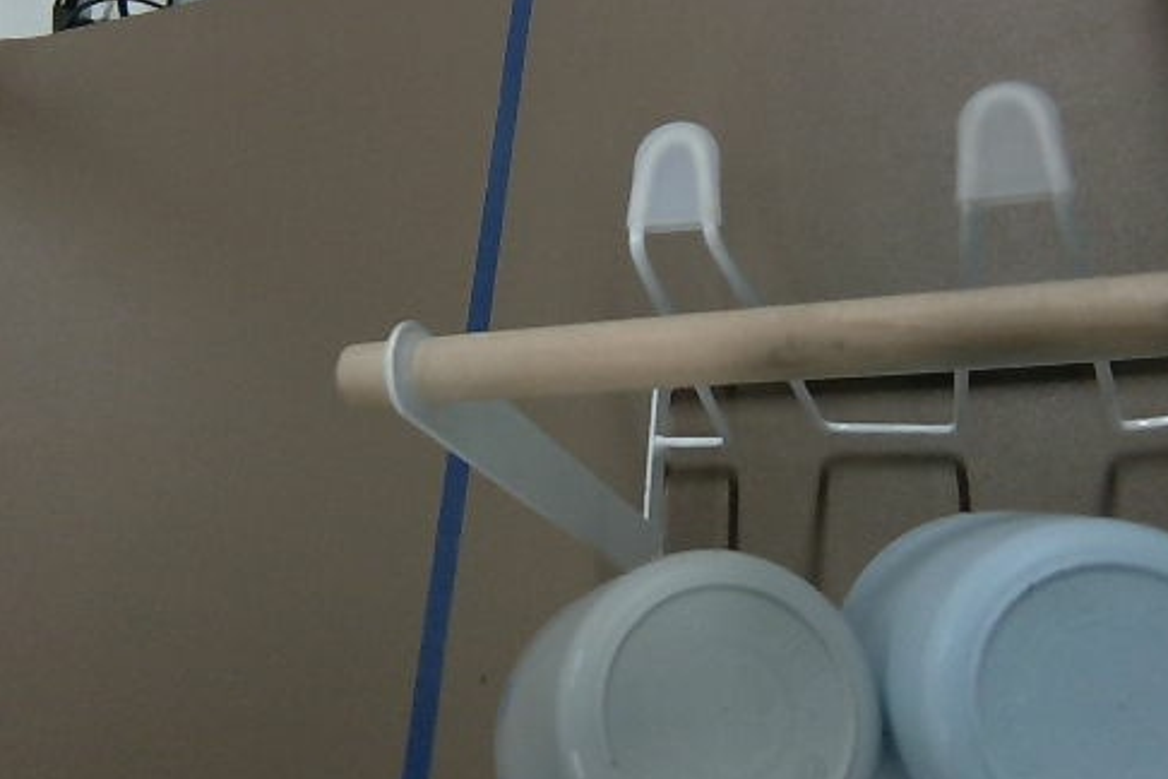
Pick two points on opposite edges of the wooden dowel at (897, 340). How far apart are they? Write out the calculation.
Physical size ~ 1.3 cm
Opposite edges: (894, 296), (900, 371)
Apparent size = sqrt((900 - 894)**2 + (371 - 296)**2) = 75 px
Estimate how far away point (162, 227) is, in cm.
52.1
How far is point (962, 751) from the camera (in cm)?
16.8
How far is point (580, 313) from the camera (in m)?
0.420
